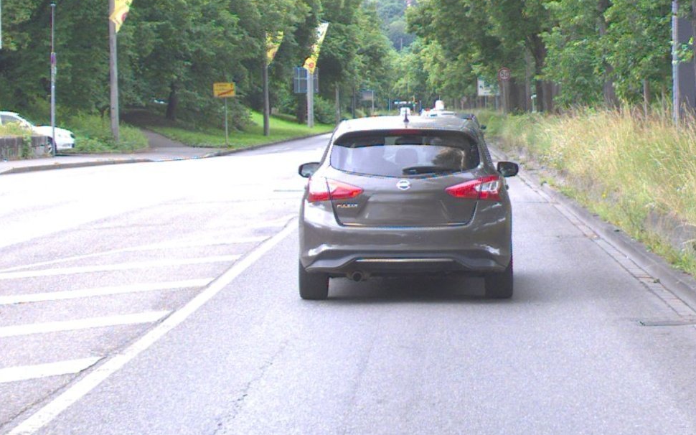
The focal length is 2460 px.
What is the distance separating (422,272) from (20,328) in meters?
3.20

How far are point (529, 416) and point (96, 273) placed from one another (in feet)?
37.4

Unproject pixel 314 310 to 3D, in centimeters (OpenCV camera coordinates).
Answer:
(-27, 73, 1952)

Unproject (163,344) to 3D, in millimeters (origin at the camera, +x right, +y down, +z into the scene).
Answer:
(-1238, 841, 16571)

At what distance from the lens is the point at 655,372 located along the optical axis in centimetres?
1469

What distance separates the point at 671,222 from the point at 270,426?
56.5 ft

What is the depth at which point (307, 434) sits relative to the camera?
11820mm

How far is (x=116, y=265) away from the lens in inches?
976

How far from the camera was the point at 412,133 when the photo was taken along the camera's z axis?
1952 cm

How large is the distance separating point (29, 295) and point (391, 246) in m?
3.25

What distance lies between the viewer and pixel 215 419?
1235 cm

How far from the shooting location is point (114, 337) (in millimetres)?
17017

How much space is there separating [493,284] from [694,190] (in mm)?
6904

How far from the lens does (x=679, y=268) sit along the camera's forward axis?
22.4m

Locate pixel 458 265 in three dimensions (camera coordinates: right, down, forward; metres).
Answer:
(0.86, 0.37, 19.14)

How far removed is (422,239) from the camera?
62.6ft

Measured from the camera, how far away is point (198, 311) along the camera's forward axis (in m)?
19.3
